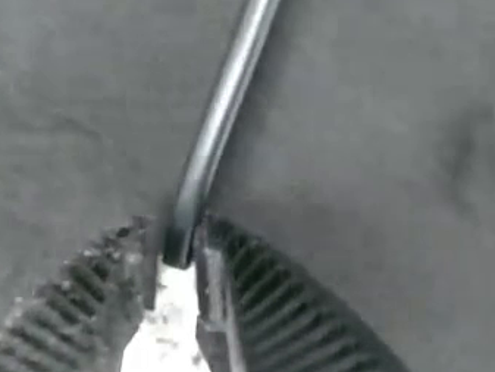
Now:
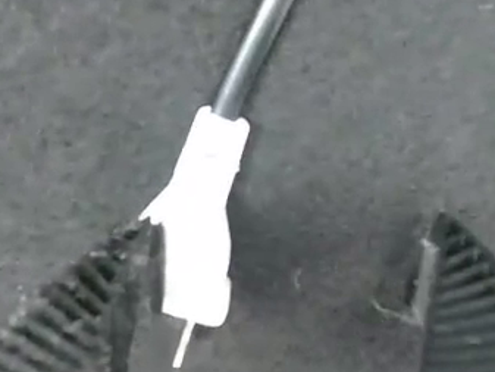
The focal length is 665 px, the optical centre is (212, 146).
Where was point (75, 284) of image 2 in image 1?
on the gripper
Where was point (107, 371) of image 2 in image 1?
on the gripper
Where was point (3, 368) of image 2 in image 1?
on the gripper
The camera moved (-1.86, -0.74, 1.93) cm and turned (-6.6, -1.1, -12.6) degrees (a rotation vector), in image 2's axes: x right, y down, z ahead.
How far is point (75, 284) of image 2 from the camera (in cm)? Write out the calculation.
In image 1: it moves with the camera, so can't triangulate
Estimated depth ≈ 10.5 cm
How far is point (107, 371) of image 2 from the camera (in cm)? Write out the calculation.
In image 1: it moves with the camera, so can't triangulate
Estimated depth ≈ 9.3 cm
